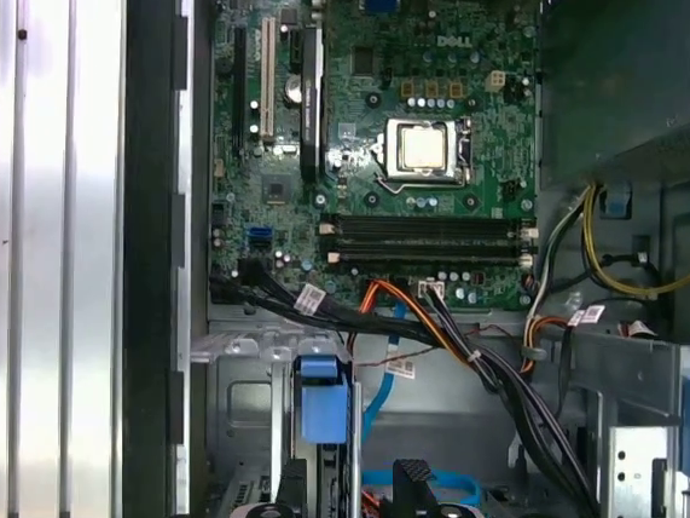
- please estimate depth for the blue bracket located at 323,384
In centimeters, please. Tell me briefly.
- The blue bracket located at 323,384 has a depth from the camera of 22.2 centimeters.
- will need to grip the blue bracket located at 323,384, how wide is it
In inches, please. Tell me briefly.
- The blue bracket located at 323,384 is approximately 0.9 inches in width.
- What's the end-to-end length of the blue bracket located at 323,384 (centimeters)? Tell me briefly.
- The maximum extent of the blue bracket located at 323,384 is roughly 4.1 centimeters.
